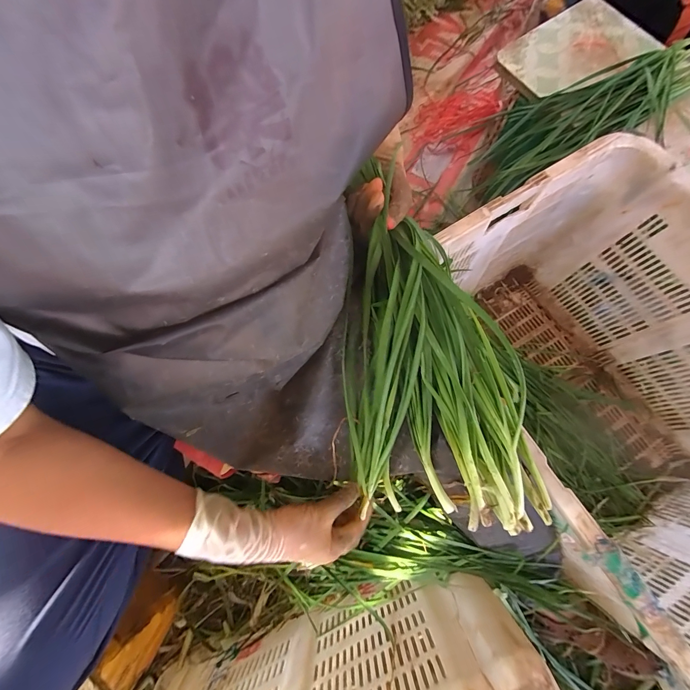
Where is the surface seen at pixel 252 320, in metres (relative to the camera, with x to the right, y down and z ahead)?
(-0.083, -0.022, 0.296)

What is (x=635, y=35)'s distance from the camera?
2.222ft

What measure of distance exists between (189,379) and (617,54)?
966 mm

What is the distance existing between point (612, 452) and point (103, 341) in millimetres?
938

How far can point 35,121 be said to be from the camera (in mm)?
138

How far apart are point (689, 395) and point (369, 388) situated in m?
0.730

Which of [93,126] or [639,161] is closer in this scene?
[93,126]

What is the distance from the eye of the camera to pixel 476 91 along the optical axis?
1.011m

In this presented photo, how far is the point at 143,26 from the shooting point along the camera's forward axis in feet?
0.443

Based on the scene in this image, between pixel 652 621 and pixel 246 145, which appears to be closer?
pixel 246 145

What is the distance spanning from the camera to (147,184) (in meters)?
0.178

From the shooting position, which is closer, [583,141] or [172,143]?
[172,143]

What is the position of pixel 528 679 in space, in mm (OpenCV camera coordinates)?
(187, 342, 337)

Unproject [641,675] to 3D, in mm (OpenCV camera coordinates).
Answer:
(446, 497, 496)

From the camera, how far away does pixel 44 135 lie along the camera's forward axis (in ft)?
0.467

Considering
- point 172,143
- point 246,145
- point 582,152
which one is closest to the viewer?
point 172,143

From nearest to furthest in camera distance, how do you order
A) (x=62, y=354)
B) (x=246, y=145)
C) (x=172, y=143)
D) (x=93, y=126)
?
(x=93, y=126)
(x=172, y=143)
(x=246, y=145)
(x=62, y=354)

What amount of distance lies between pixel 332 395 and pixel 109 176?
0.301 m

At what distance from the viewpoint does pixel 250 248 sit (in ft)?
0.748

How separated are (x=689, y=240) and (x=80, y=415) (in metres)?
0.850

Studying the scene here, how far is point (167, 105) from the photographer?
6.29 inches

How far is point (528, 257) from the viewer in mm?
808

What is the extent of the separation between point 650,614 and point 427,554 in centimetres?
28.6
